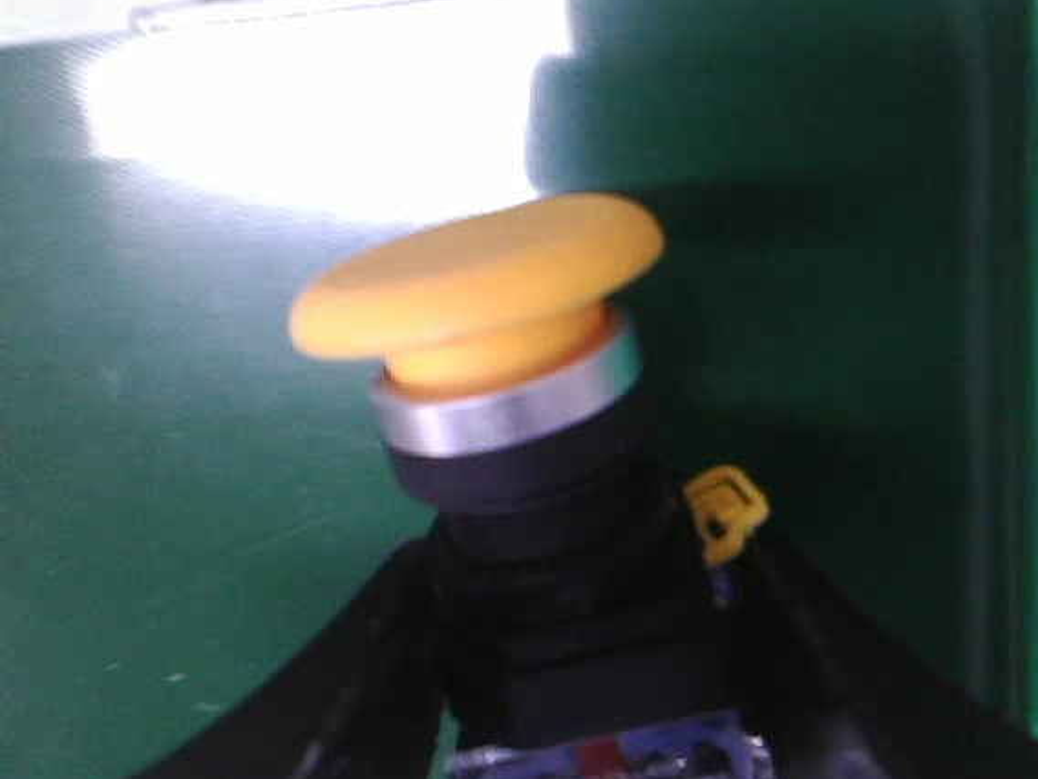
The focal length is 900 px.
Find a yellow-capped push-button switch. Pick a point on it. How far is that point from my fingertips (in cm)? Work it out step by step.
Where the fingertips would meet: pixel (602, 606), depth ≈ 11.7 cm
Yellow-capped push-button switch: pixel (477, 306), depth ≈ 8.4 cm
Ahead = object depth − fingertip depth = 8.4 − 11.7 = -3.3 cm
Right of the fingertips ≈ -1.2 cm
Down from the fingertips ≈ -3.7 cm
Straight-line distance = √(ahead² + right² + down²) = √((-3.3)² + (-1.2)² + (-3.7)²) = 5.1 cm
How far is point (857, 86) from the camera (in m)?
0.131
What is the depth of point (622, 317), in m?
0.097
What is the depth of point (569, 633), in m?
0.092
